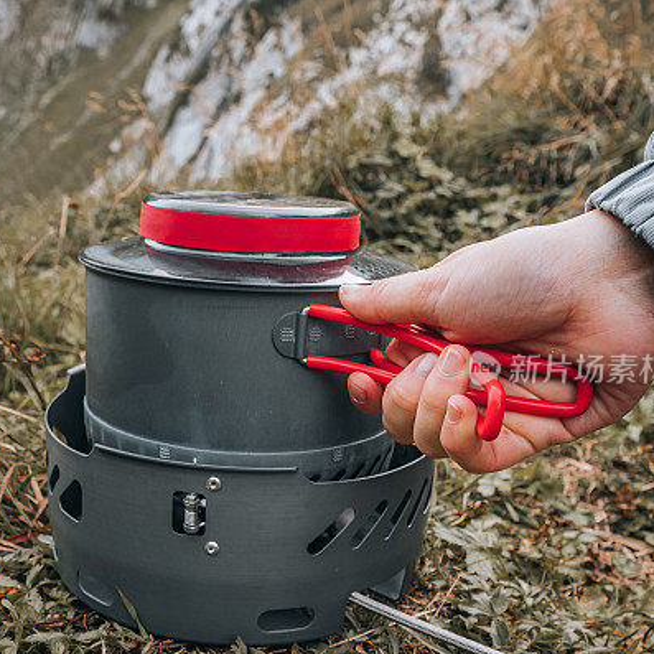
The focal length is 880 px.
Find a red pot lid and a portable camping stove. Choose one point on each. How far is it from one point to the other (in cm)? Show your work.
Red pot lid: at (249, 223), depth ≈ 38.2 cm
Portable camping stove: at (239, 425), depth ≈ 39.2 cm
Gap in the image plane ≈ 8.8 cm
Depth gap = 39.2 − 38.2 = 1.0 cm
Straight-line distance = √(gap in the image plane² + depth gap²) = √(8.8² + 1.0²) = 8.9 cm
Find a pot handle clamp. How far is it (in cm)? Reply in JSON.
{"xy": [480, 396], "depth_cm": 36.9}
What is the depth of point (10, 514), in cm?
51.0
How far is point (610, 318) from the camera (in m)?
0.398
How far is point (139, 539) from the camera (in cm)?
40.5
